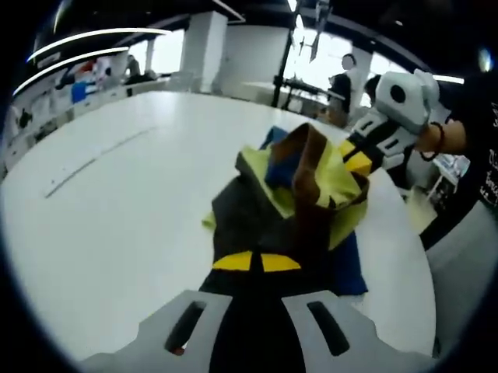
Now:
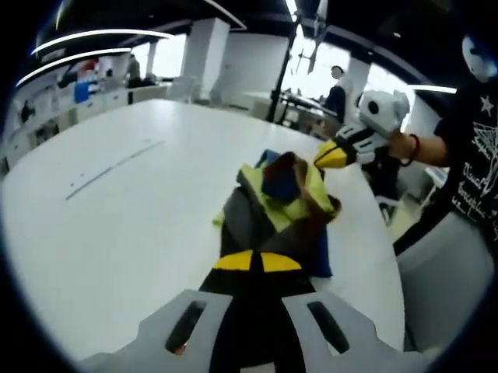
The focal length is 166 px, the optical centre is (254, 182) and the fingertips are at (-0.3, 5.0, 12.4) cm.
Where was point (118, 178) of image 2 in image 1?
[105, 168]
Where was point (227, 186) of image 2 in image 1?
[224, 174]
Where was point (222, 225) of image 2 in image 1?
[216, 227]
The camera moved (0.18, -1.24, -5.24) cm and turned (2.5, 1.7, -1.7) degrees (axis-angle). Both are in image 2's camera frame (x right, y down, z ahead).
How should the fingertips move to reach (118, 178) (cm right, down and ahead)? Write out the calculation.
In image 1: (105, 168)
Lens distortion: too large to triangulate
Depth by eye ≈ 22.1 cm
Right of the camera ≈ -24.3 cm
Down from the camera ≈ -0.8 cm
From the fingertips = (right, down, depth) - fingertips = (-24.3, -0.8, 22.1) - (-0.3, 5.0, 12.4) = (-24.0, -5.8, 9.7) cm
Between the fingers? no
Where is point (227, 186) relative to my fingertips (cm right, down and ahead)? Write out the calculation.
In image 1: (224, 174)
Lens distortion: small
With the camera's turn undone = (224, 174) rotated by (-2.5, -1.7, 1.7) degrees = (219, 180)
Shift in x = 219 - 227 = -8 px, too small to triangulate
Depth by eye ≈ 27.5 cm
Right of the camera = (x - centre x) * depth / focal length = (227 - 254) * 27.5 / 166 = -4.5 cm
Down from the camera = (y - centre y) * depth / focal length = (186 - 182) * 27.5 / 166 = 0.7 cm
From the fingertips = (right, down, depth) - fingertips = (-4.5, 0.7, 27.5) - (-0.3, 5.0, 12.4) = (-4.2, -4.3, 15.1) cm
Between the fingers? no
